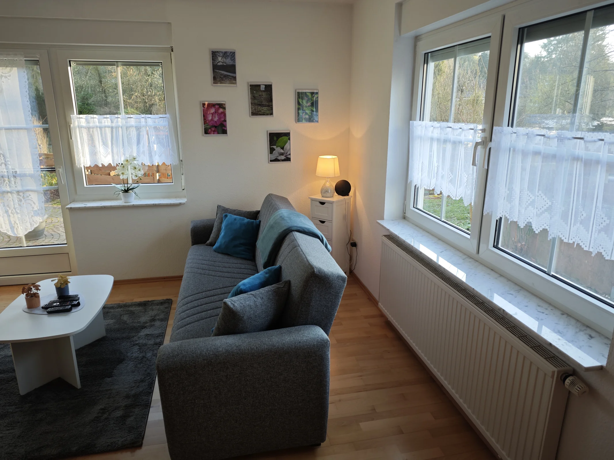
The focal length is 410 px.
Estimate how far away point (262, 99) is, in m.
3.757
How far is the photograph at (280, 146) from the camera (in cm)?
390.2
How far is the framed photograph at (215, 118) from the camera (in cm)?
372.3
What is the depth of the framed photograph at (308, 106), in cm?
385.2
